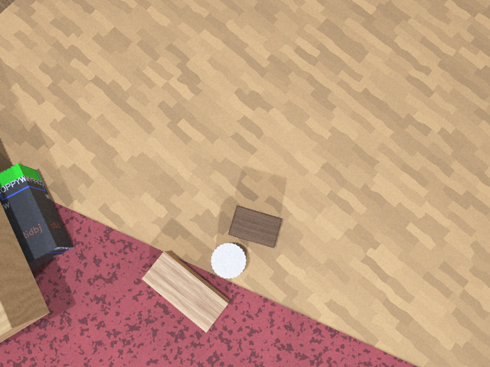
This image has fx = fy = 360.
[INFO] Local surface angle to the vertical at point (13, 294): 17°
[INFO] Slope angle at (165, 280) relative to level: 0°
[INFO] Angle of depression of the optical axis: 80°
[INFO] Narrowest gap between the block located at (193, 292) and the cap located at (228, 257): 1.4 cm
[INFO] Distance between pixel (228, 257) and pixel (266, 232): 3.8 cm
